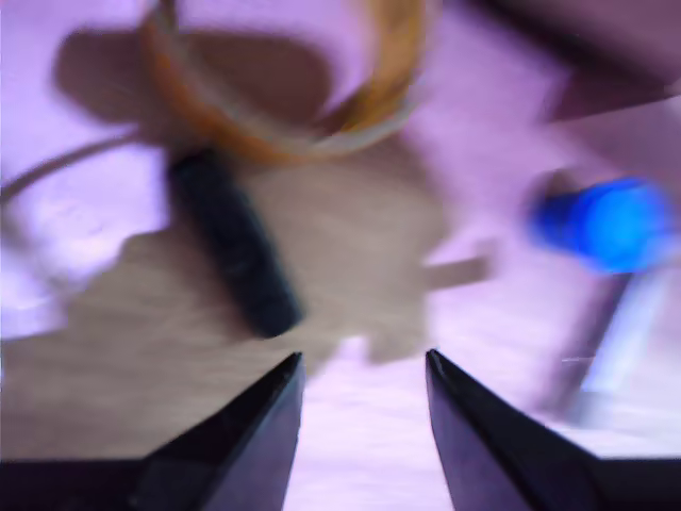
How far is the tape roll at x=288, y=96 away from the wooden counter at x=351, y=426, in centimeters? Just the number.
13.5
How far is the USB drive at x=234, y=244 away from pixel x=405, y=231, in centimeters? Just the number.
7.5
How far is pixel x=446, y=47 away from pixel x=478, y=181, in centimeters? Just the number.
5.9
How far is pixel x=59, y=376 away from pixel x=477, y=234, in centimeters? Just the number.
17.3
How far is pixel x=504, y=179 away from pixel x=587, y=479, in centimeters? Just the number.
18.4
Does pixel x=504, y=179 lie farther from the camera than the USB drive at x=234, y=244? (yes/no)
Yes.
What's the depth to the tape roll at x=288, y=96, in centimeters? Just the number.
18.1
